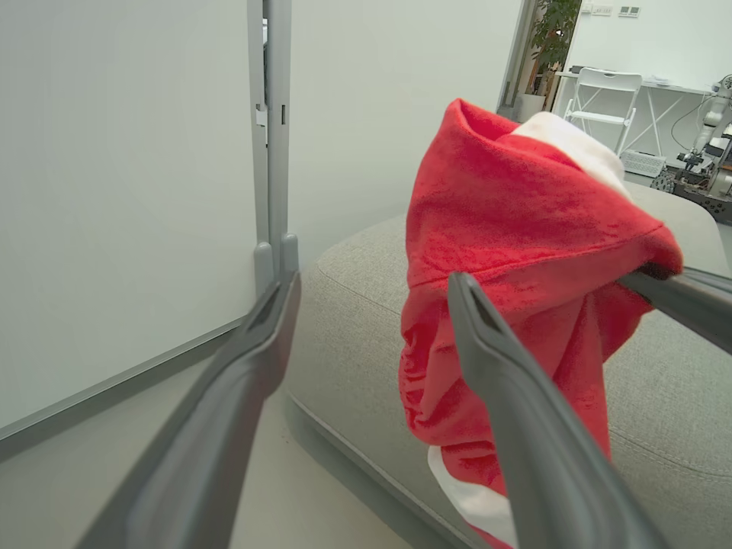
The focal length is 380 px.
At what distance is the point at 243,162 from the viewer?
63.8 cm

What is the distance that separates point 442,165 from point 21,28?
483 millimetres

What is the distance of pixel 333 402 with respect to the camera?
49.3cm

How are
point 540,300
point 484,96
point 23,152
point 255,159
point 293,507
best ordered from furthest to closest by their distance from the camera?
1. point 484,96
2. point 255,159
3. point 293,507
4. point 23,152
5. point 540,300

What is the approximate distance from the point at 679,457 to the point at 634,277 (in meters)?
0.25

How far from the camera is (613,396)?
0.33 metres

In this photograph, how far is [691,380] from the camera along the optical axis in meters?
0.34

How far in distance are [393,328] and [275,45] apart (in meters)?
0.50

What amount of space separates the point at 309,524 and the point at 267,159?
586 mm

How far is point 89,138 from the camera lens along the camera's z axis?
0.45m

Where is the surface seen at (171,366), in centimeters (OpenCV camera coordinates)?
(-36.8, 17.5, 71.3)

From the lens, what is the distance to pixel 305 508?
0.53 m

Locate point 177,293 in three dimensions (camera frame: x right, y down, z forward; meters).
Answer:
(-0.320, 0.032, 0.635)

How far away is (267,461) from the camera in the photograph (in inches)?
22.80

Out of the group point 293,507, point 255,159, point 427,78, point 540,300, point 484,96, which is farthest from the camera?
point 484,96

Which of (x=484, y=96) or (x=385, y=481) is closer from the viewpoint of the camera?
(x=385, y=481)

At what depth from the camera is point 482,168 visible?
156mm

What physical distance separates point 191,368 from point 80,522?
287 mm

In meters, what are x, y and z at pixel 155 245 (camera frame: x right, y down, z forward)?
(-0.325, -0.044, 0.574)

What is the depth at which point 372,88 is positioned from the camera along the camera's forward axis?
796mm

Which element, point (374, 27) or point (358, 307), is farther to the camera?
point (374, 27)

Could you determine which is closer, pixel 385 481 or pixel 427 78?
pixel 385 481

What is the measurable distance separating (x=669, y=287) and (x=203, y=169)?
604 millimetres
